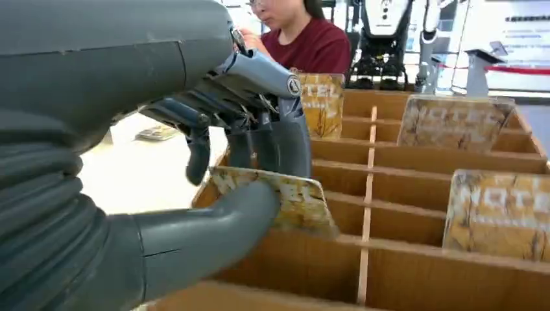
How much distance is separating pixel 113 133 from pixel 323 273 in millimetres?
495

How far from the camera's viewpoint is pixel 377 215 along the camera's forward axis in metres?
0.151

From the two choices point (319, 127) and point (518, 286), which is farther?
point (319, 127)

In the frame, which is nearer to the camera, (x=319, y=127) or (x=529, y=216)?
(x=529, y=216)

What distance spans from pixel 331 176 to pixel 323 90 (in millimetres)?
63

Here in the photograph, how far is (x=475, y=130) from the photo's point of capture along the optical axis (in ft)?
0.528

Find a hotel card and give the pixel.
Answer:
(286,201)

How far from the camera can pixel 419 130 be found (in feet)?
0.564

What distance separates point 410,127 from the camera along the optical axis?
0.173 meters

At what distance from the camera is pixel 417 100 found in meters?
0.160

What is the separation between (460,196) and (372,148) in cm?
6.2

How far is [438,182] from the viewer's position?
0.159m

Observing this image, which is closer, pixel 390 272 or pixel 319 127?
pixel 390 272

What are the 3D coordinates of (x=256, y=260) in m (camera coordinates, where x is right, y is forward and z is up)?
(-0.013, 0.159, -0.060)

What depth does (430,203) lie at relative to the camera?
0.536 ft

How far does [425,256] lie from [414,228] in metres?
0.021

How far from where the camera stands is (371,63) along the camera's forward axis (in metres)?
1.847

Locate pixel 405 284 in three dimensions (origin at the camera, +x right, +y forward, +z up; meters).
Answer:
(0.062, 0.136, -0.063)
